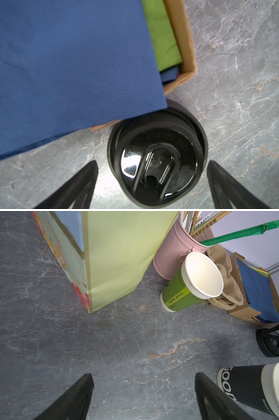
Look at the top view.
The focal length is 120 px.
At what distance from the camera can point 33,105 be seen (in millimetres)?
71

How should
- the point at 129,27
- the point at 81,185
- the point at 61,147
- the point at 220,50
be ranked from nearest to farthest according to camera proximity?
the point at 129,27 → the point at 81,185 → the point at 220,50 → the point at 61,147

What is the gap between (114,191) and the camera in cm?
13.4

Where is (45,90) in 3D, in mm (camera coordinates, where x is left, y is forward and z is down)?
(50, 69, -7)

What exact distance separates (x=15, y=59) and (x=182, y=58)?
0.087 meters

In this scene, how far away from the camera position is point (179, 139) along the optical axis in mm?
89

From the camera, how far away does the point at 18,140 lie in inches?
3.02

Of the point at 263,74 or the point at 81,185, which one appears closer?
the point at 81,185

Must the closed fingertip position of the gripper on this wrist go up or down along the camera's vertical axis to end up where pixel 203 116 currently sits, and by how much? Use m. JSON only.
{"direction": "up", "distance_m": 0.035}

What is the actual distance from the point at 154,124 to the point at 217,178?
0.184ft

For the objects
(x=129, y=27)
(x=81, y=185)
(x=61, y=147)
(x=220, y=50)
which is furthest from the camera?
(x=61, y=147)

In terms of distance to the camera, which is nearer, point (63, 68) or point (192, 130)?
point (63, 68)

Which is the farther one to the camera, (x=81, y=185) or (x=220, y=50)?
(x=220, y=50)

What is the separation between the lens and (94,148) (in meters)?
0.125

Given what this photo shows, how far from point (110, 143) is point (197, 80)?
0.322ft

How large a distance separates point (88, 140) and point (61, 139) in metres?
0.025

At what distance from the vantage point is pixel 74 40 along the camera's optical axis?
6.3cm

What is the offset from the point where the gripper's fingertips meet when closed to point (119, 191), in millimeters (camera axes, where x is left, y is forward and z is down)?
(30, 39, 42)

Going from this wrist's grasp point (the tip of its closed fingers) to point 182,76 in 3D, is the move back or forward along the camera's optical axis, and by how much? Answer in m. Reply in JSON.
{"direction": "back", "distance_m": 0.037}

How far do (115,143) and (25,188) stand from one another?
0.109 m

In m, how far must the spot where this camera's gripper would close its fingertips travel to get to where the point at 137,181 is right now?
0.016

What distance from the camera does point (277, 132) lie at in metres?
0.120

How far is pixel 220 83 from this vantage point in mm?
110

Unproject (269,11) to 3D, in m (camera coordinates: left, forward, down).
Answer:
(-0.125, 0.097, -0.084)

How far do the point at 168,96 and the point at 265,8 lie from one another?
0.401ft

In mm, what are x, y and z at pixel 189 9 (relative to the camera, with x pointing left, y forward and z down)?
(-45, 99, -81)

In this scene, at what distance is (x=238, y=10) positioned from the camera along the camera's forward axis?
0.098 m
